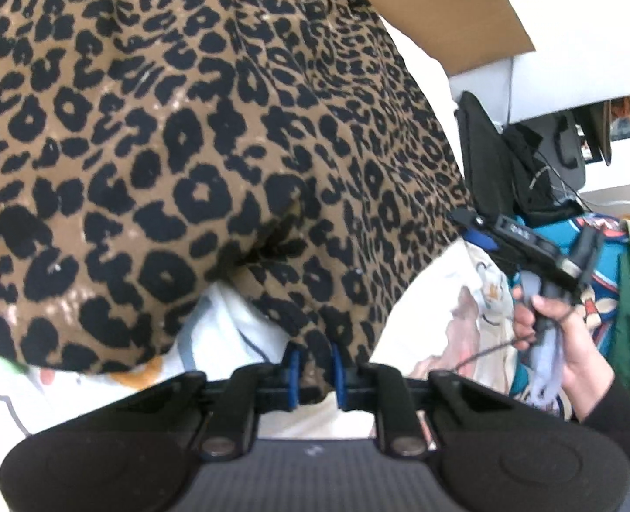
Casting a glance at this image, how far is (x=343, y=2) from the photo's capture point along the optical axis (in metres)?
0.268

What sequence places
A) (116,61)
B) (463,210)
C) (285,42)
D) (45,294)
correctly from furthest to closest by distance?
(463,210) > (285,42) > (116,61) > (45,294)

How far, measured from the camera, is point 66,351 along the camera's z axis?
0.304ft

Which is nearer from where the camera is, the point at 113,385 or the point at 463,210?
the point at 113,385

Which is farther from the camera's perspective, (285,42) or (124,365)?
(285,42)

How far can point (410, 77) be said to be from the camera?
0.320m

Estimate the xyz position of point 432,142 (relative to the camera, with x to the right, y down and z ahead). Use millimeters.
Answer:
(131, -128, 323)

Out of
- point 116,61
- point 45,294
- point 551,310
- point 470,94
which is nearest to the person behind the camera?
point 45,294

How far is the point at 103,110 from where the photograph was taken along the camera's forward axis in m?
0.117

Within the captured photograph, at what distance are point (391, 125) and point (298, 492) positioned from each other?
11.50 inches

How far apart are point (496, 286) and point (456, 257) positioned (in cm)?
14.1

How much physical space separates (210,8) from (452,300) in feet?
1.142

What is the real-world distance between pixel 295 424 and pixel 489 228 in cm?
28.7

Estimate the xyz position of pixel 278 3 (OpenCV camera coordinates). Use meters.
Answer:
(-0.029, -0.201, 0.191)

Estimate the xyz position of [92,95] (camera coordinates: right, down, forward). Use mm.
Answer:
(-110, -81, 114)

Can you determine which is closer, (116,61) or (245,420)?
(245,420)

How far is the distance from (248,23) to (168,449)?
23.3 cm

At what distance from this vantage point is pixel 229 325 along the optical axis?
15.4 cm

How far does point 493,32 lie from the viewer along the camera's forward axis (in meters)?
0.342

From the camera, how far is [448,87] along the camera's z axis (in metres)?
0.442

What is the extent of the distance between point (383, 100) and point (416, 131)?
0.061m

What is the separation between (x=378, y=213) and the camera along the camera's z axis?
0.235 metres

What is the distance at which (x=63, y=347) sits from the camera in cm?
9.2
